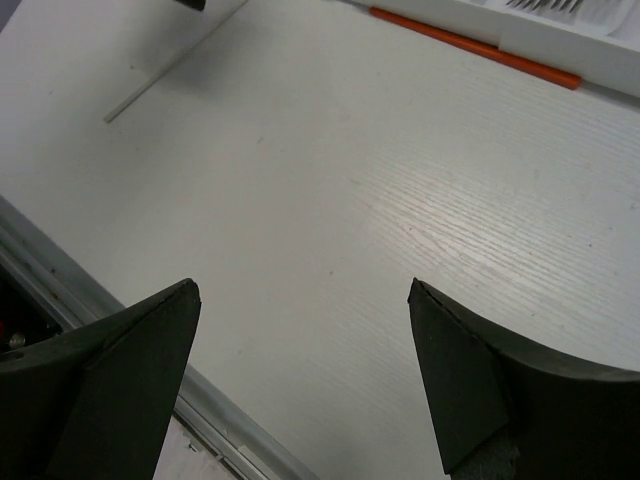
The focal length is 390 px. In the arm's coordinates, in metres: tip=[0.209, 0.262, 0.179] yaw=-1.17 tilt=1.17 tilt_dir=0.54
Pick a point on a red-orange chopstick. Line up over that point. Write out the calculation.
Red-orange chopstick: at (545, 72)
Where the gripper would land: (376, 320)
Error right in the picture: about 0.138 m
Error up in the picture: about 0.184 m
Picture right, in the arm's axes = (cos(yaw), sin(yaw)) = (cos(-1.17), sin(-1.17)) = (0.390, -0.921)
Picture up, in the arm's axes = (-sin(yaw), cos(yaw)) = (0.921, 0.390)
Move = error right * picture right + error up * picture up = 0.138 * (0.390, -0.921) + 0.184 * (0.921, 0.390) = (0.223, -0.055) m
Goal = tip + move = (0.209, 0.262) + (0.223, -0.055) = (0.432, 0.207) m
Distance to move = sqrt(0.223^2 + (-0.055)^2) = 0.230 m
Lined up before the move (within 0.02 m)? 0.230 >= 0.02, so no
